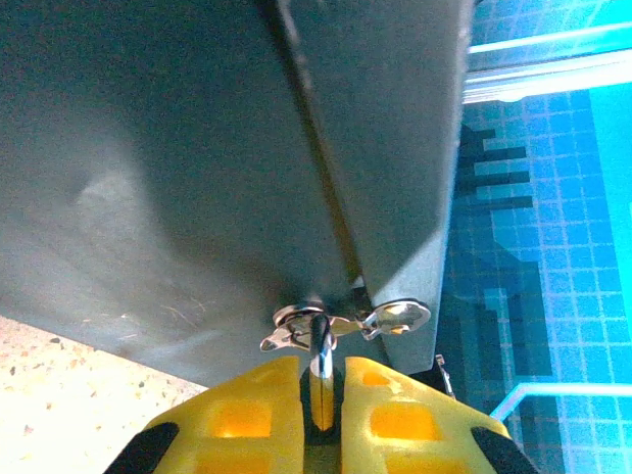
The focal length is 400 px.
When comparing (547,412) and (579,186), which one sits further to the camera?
(579,186)

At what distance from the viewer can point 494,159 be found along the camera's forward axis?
2.217ft

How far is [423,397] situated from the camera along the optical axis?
71 mm

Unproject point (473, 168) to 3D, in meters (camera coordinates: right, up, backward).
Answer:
(0.271, 0.119, -0.682)

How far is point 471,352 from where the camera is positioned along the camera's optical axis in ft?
2.065

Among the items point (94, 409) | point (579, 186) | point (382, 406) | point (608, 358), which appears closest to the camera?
point (382, 406)

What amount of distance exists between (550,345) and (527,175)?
0.276 meters

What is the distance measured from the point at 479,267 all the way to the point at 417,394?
63.1 cm

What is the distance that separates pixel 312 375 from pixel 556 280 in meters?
0.662

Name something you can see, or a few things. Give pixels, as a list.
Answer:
- dark box [196, 144]

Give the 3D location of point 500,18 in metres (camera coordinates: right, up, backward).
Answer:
(0.260, 0.307, -0.551)

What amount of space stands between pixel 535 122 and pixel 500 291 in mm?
297

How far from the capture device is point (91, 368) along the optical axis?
115 mm

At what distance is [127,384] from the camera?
12.9 centimetres

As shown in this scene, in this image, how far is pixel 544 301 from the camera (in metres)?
0.617

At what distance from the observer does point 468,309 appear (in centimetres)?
64.3

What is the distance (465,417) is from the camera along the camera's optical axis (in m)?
0.065

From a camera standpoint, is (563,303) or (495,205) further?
(495,205)
